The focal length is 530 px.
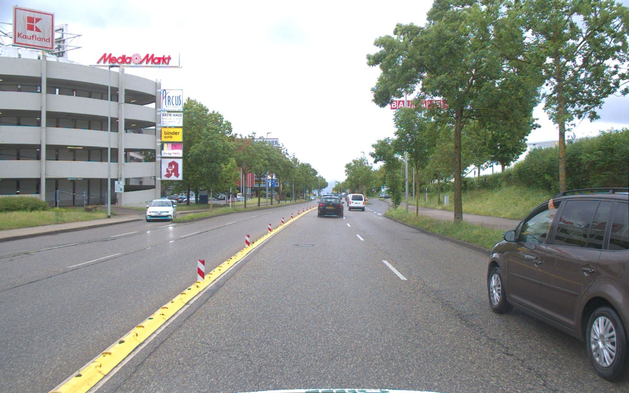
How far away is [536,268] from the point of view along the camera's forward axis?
6205mm

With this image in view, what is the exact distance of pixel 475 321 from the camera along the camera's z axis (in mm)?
6662

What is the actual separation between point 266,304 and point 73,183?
51636 millimetres

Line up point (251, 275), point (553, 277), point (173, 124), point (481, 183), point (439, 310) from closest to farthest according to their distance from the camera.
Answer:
point (553, 277) < point (439, 310) < point (251, 275) < point (481, 183) < point (173, 124)

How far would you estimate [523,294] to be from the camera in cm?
649

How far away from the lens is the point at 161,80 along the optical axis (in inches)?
2365

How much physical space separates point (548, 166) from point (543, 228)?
102 ft

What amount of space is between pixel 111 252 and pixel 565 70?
534 inches

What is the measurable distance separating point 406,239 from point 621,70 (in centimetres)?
865

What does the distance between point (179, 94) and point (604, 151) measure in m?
46.2

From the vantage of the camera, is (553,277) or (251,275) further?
(251,275)

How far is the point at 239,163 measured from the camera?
60.9 m

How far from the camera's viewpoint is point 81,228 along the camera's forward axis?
27.7m

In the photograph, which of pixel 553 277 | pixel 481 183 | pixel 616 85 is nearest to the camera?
pixel 553 277

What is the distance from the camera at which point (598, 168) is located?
90.3 feet

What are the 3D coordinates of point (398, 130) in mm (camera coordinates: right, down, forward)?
(4763, -3620, 32065)

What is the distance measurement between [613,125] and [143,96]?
49.0 metres

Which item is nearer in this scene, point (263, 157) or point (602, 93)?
point (602, 93)

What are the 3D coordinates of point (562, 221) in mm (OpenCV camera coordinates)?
(2705, 304, 5877)

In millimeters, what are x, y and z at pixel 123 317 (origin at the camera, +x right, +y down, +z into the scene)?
(-2477, 1494, 6669)

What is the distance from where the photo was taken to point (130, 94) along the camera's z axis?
58.2 m

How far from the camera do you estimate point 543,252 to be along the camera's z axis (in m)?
6.02

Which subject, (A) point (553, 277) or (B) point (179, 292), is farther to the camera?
(B) point (179, 292)
